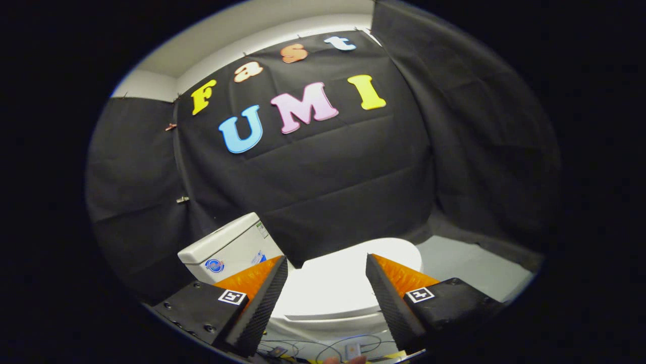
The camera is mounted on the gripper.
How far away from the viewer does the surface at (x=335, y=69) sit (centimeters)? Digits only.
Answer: 80.1
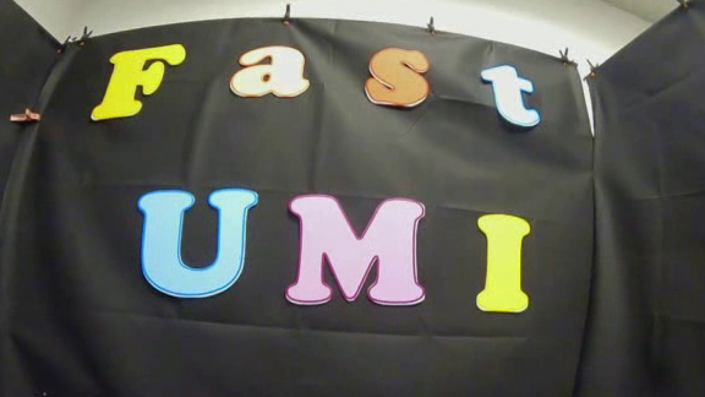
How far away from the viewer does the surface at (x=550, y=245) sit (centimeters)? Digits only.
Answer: 104.8
